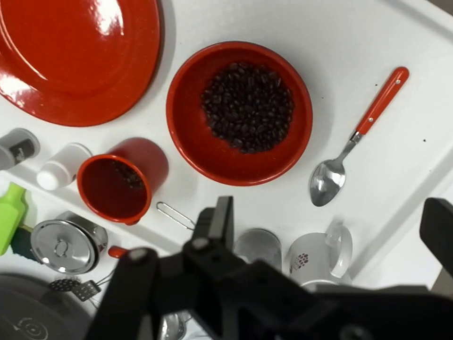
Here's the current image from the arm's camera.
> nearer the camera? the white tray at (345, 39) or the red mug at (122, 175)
the white tray
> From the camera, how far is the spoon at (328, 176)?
roughly 18.1 inches
